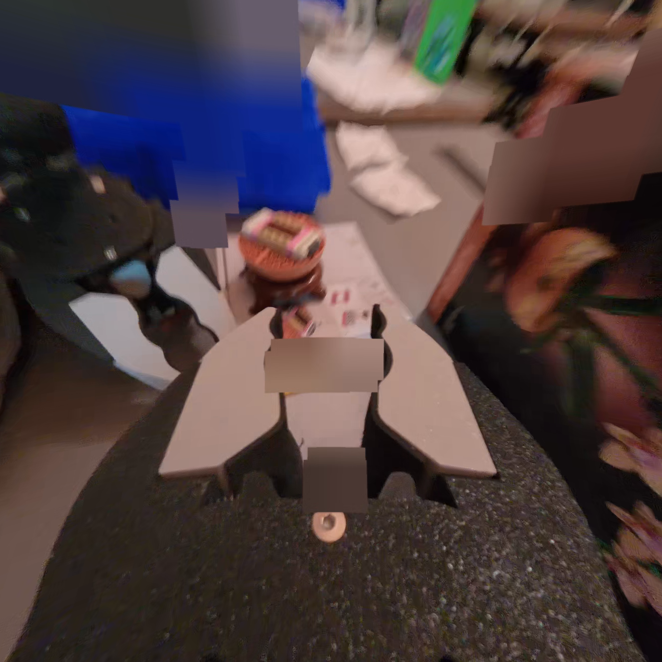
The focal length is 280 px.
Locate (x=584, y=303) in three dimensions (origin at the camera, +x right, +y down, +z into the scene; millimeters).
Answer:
(130, -14, 143)

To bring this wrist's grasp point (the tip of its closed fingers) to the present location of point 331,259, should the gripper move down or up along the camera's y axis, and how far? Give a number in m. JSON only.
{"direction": "up", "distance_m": 0.075}

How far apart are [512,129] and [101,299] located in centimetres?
302.6

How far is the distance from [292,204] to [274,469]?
1.010 ft

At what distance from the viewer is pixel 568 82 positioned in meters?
0.138

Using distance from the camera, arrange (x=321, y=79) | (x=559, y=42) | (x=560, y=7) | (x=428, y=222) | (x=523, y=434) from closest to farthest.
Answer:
1. (x=523, y=434)
2. (x=428, y=222)
3. (x=321, y=79)
4. (x=559, y=42)
5. (x=560, y=7)

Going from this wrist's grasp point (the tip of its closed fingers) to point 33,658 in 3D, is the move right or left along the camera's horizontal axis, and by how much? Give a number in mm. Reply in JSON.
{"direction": "left", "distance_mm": 40}

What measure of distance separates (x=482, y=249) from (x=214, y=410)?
0.693 feet

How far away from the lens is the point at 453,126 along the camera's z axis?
0.627 meters

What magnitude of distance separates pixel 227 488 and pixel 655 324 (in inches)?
6.84

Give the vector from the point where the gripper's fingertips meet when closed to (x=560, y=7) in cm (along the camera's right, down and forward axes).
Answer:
(178.7, -250.5, 201.8)

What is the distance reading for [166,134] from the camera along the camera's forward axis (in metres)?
0.284

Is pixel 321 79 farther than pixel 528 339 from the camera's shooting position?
Yes

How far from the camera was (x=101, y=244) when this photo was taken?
16.7 cm

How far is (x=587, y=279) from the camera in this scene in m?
0.140

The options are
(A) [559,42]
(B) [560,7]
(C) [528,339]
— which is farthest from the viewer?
(B) [560,7]

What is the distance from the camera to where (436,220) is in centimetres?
39.5

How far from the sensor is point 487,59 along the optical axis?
2.033 m

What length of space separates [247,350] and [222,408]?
25 mm

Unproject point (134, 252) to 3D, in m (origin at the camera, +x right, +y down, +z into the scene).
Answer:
(-0.125, -0.050, 0.176)

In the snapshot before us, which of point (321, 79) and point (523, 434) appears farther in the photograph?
point (321, 79)

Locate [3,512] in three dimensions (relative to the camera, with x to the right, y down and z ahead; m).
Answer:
(-0.198, 0.110, 0.168)

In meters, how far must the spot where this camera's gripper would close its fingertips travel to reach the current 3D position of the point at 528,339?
0.134

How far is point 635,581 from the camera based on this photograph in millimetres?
139

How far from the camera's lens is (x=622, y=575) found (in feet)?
0.473

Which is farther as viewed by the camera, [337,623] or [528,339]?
[528,339]

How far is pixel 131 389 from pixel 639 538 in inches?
12.70
